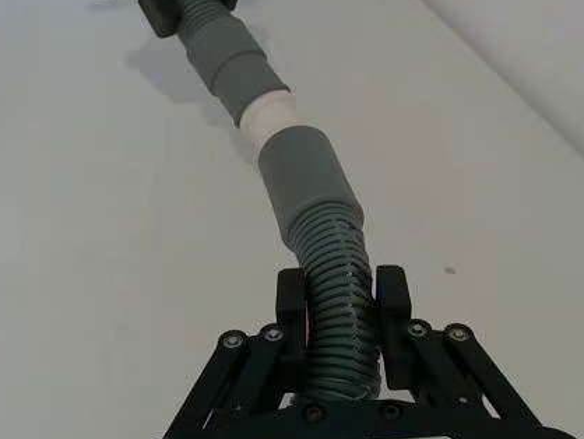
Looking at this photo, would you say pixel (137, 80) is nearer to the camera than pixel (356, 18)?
Yes
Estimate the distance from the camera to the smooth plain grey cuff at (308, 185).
Depth: 181 mm.
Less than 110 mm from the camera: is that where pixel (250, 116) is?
No
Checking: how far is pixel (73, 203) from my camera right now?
Close to 277 mm.
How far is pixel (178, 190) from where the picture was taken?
It's roughly 288 mm from the lens.
